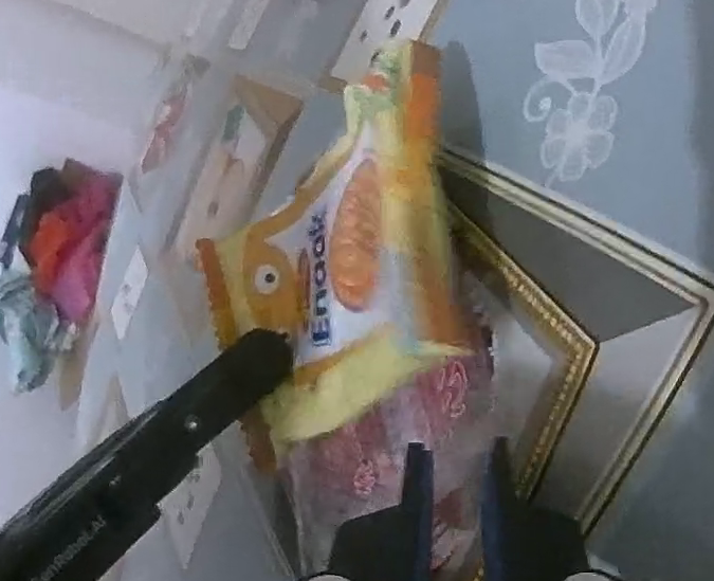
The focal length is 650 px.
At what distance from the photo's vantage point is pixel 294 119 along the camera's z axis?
0.967 ft

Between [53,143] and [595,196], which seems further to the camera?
[53,143]

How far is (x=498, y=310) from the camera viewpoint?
6.08 inches

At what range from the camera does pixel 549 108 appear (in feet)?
0.521

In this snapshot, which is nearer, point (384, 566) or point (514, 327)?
point (384, 566)

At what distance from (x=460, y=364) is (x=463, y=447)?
20 millimetres

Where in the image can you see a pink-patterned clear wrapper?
(396, 441)

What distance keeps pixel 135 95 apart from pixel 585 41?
4.468 feet

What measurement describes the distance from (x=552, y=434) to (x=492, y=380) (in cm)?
2.3

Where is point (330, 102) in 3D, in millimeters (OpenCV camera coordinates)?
(-13, -79, 268)

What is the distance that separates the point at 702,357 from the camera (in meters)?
0.107

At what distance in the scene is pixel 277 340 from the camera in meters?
0.195

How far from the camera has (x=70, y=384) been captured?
1.361m

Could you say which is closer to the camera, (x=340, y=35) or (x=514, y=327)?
(x=514, y=327)

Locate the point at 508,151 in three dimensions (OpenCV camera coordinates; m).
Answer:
(0.040, -0.037, 0.168)

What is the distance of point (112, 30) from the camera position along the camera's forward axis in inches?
53.12

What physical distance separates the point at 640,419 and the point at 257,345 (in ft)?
0.377

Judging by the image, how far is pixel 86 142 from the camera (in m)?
1.280
